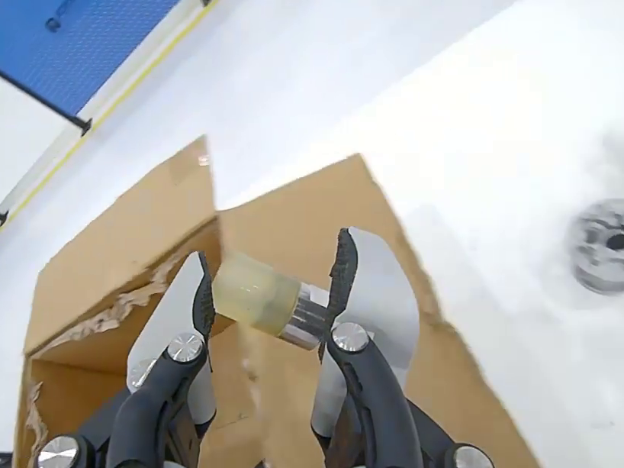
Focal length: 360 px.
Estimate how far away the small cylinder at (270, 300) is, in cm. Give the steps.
Physical size ≈ 2.1 cm
Opposite edges: (258, 329), (282, 274)
Size in pixels = sqrt((282 - 258)^2 + (329 - 274)^2) = 60 px
Depth = focal length * physical size / size in pixels = 360 * 2.1 / 60 = 12.6 cm
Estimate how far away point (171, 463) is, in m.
0.06
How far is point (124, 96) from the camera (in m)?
2.72
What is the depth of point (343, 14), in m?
1.60
